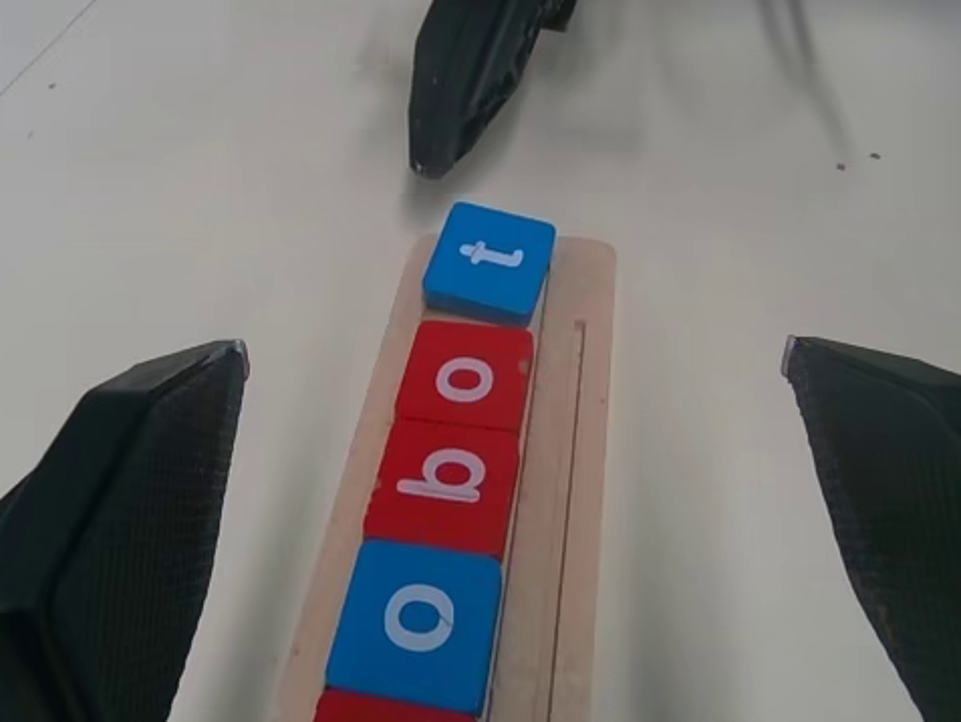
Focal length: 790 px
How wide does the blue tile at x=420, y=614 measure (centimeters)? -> 3 cm.
